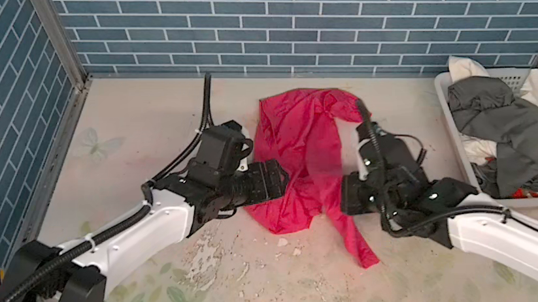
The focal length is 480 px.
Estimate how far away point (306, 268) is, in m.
0.91
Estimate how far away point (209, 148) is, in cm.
69.9
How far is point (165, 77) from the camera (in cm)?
124.0
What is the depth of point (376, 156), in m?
0.64
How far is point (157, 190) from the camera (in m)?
0.63
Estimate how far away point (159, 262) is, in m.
0.92
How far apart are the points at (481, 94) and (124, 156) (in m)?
0.81
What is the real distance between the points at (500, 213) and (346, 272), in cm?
42.6
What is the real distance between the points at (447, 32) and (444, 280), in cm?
59.3
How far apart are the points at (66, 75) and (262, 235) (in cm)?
68.2
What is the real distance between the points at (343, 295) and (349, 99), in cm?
46.6
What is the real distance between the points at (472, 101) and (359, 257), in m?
0.45
